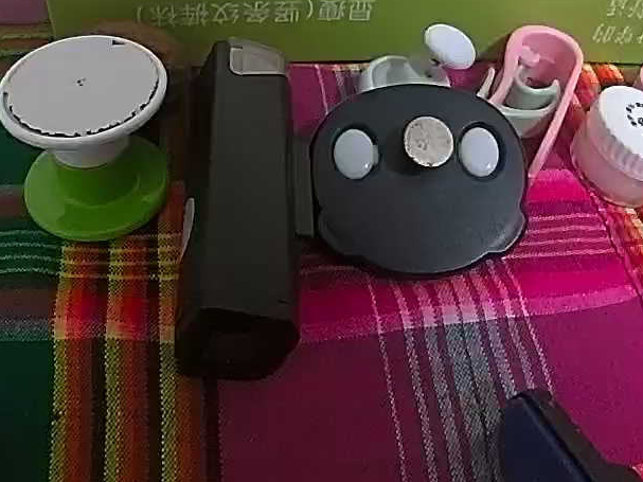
Question: If a robot sorting these two by position mixed up its rule and ordered them right-to-left instead of left-to-right, which comes first, the black round disc or the black rectangular block seen at 240,214?
[A] the black rectangular block [B] the black round disc
Answer: [B] the black round disc

Question: To crop away whatever lies beyond the white-lidded pink jar, on the side opposite the black rectangular block seen at 240,214, which edge of the image would you trim, right or left?
[A] left [B] right
Answer: [B] right

Question: If a robot told to pick up whichever of the black round disc or the white-lidded pink jar is on the left grabbed the wrong one, which did it grab?
[A] the white-lidded pink jar [B] the black round disc
Answer: [A] the white-lidded pink jar

